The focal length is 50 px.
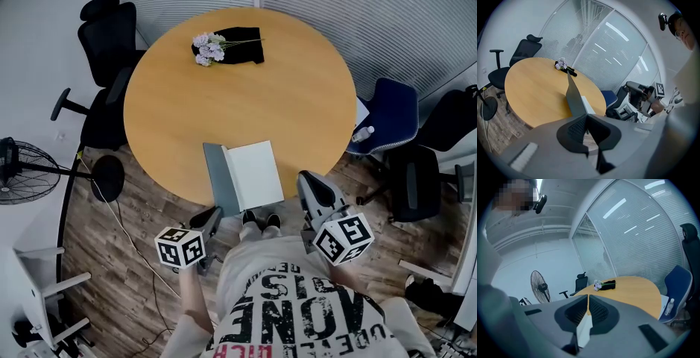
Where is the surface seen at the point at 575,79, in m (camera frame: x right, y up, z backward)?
(-0.129, 0.101, -0.590)

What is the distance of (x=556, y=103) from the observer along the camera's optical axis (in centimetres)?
22.4

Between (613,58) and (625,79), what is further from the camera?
(625,79)

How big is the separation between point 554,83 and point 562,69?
0.284 m

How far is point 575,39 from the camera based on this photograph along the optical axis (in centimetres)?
74.4

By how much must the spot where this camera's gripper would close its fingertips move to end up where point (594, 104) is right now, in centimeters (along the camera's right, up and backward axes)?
(5.5, -7.9, -28.9)

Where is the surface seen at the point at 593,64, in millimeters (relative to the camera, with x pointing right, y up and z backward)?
(127, 453, -959)

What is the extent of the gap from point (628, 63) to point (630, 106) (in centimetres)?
119.8

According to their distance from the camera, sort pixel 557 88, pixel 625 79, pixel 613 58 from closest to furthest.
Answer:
1. pixel 557 88
2. pixel 613 58
3. pixel 625 79

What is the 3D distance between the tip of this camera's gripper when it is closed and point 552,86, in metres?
0.294

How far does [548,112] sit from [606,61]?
3.637 ft

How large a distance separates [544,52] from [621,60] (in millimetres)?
1642

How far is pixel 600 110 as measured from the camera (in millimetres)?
381

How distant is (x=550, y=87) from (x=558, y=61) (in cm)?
38.6

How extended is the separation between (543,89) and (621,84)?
1396mm

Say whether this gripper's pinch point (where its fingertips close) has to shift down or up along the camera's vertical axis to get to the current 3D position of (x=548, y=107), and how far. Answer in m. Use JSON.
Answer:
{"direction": "down", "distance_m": 0.029}

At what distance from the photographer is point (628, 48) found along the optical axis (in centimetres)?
76.5

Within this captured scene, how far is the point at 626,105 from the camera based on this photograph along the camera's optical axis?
1.281 meters

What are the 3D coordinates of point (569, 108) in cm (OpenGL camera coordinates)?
(-8.8, -10.2, -24.7)

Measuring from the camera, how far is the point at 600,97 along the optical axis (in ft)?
1.931

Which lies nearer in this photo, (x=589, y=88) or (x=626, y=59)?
(x=589, y=88)

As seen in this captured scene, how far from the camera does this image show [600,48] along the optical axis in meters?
0.823

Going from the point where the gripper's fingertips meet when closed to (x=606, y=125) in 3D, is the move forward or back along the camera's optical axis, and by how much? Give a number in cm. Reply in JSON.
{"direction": "back", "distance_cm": 4.9}

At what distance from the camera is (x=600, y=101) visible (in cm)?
51.3

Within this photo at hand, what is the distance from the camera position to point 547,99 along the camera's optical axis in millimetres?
207

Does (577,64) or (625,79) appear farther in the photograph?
(625,79)

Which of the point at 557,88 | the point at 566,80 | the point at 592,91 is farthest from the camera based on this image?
the point at 592,91
